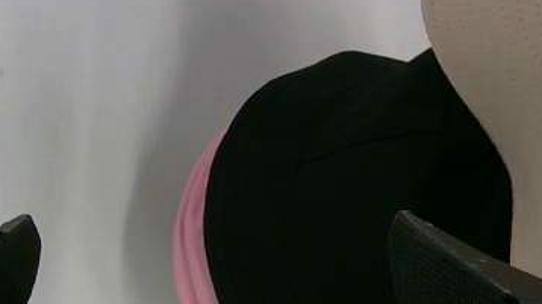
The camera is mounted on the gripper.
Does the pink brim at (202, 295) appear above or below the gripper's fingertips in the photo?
In the photo, the pink brim at (202, 295) is below the gripper's fingertips.

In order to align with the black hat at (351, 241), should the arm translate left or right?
Looks like right.

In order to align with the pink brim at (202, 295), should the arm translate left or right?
Looks like left.

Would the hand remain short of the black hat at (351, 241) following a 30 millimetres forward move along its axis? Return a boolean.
True

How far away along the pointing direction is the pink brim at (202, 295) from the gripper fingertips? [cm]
Approximately 6.0 centimetres.

